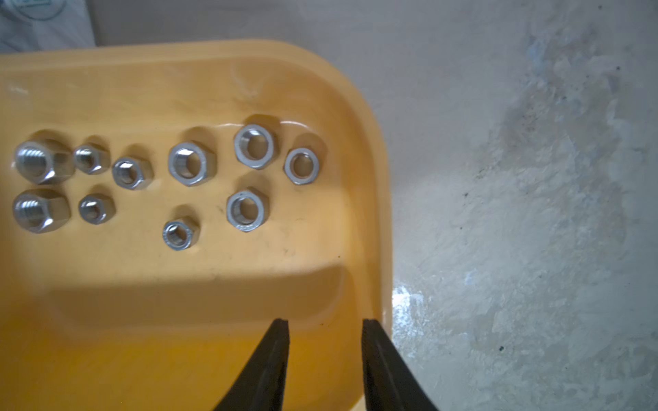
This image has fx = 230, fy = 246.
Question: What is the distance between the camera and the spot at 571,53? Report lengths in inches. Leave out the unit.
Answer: 5.8

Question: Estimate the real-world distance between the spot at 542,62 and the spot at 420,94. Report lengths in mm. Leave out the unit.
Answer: 79

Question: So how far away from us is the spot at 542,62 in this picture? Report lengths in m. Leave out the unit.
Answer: 0.147

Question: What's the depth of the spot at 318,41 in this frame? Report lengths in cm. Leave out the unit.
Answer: 14.5

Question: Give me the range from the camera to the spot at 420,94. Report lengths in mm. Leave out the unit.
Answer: 149

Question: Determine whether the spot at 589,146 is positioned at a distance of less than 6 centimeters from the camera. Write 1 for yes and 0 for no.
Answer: 0

